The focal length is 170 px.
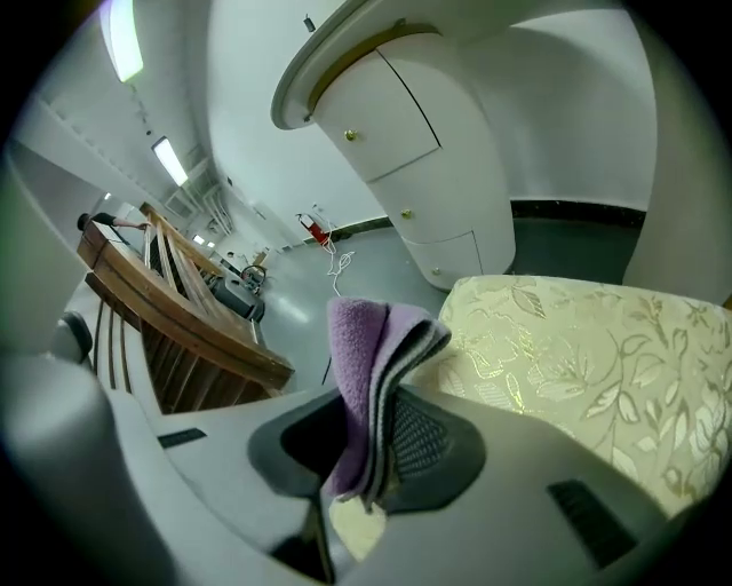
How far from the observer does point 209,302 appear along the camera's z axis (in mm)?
1231

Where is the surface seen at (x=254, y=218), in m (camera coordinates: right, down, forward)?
(-2.458, -1.709, 3.159)

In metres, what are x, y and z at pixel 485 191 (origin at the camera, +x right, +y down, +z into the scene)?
(0.274, -0.246, 0.321)

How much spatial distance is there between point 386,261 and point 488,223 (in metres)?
0.682

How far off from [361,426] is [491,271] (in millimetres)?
587

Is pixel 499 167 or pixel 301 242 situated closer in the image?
pixel 499 167

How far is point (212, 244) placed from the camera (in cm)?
400.6

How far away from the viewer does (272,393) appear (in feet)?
2.754

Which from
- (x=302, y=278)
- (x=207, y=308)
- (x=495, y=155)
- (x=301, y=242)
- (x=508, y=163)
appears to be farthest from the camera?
(x=301, y=242)

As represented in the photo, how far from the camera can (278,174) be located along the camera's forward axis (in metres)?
1.424

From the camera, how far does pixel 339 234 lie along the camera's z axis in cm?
179.4

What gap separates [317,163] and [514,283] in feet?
4.771

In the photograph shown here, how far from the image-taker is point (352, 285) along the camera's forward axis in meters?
1.089

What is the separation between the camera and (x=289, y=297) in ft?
5.556

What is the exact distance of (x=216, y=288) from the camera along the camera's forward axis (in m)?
1.572

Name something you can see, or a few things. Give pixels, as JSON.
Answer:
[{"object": "wooden railing", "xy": [170, 309]}]

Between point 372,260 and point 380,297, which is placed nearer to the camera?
point 380,297

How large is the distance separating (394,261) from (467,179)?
684mm
